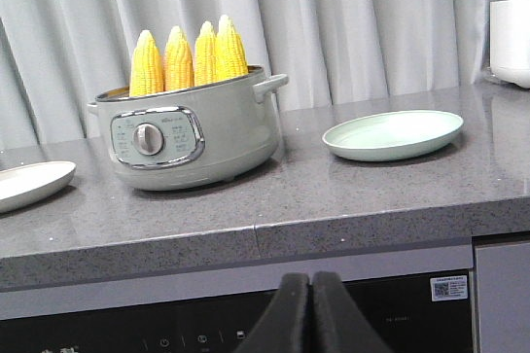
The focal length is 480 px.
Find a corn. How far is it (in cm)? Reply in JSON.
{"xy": [148, 76], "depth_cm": 72.1}
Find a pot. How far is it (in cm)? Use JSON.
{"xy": [197, 135], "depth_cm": 59.9}
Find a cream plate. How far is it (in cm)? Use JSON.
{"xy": [403, 134], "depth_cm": 73.1}
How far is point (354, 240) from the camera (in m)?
0.505
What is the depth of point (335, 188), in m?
0.577
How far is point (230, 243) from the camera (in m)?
0.515
